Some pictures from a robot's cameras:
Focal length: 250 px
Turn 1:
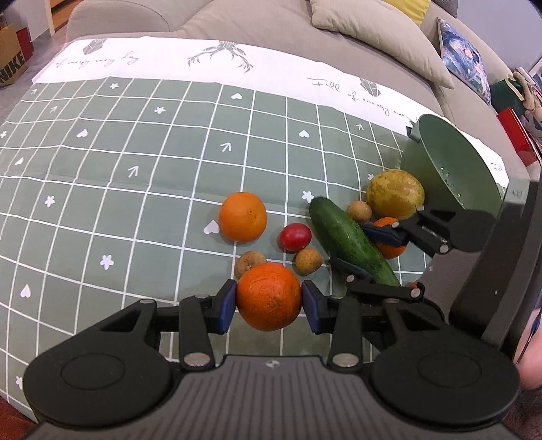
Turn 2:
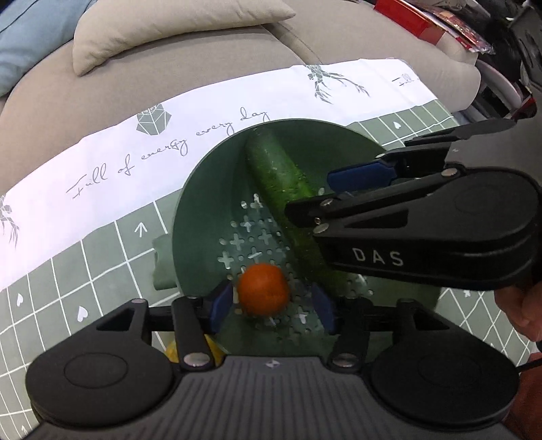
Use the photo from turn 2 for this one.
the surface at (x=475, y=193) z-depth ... 6 cm
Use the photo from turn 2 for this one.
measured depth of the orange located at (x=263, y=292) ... 18 cm
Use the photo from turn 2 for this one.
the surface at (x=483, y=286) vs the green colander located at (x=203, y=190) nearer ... the surface at (x=483, y=286)
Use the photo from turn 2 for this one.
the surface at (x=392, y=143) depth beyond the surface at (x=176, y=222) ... 17 cm
